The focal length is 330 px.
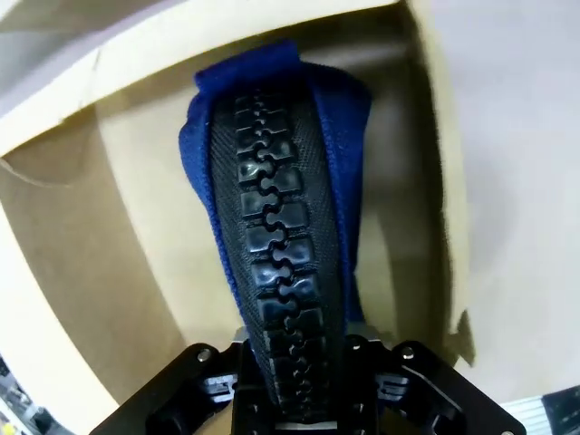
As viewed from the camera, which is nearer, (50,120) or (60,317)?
(50,120)

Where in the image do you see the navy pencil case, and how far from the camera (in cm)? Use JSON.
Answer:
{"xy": [273, 227], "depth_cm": 7.4}

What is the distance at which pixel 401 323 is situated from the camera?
19.3 cm

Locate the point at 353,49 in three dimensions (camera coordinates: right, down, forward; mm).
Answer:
(29, -80, 136)

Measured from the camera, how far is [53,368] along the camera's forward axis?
16.5cm

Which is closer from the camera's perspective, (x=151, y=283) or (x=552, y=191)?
(x=552, y=191)

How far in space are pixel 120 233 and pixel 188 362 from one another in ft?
0.387

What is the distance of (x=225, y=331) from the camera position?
0.228 m

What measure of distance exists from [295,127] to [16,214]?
0.453 feet

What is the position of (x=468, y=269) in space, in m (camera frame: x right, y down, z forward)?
(0.104, 0.027, 0.172)

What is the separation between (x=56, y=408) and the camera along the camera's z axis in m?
0.198

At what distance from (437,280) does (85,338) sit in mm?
200

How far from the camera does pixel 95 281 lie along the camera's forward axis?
0.164m

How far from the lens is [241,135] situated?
74 millimetres

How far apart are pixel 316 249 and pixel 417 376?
2.17 inches

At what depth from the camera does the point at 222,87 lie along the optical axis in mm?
83

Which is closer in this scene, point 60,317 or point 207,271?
point 60,317

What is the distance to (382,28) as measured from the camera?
0.421ft
